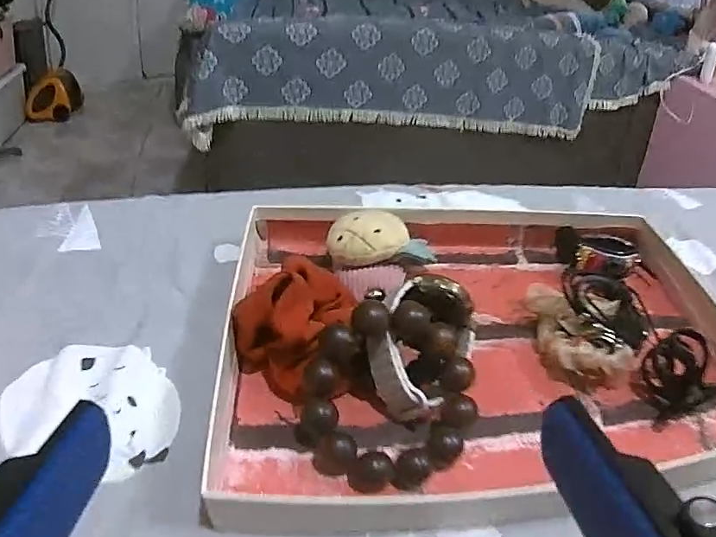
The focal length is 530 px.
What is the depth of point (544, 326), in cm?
31.7
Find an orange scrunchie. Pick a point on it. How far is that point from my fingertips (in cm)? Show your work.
Where the fingertips would meet: at (320, 383), depth ~ 13.1 cm
Orange scrunchie: at (280, 319), depth ~ 26.8 cm
Forward = object depth - fingertip depth = 26.8 - 13.1 = 13.7 cm
Right of the fingertips ~ -2.1 cm
Down from the fingertips ~ 0.3 cm
Straight-line distance = sqrt(forward**2 + right**2 + down**2) = sqrt(13.7**2 + (-2.1)**2 + 0.3**2) = 13.9 cm
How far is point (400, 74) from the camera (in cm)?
148.9
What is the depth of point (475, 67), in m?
1.515
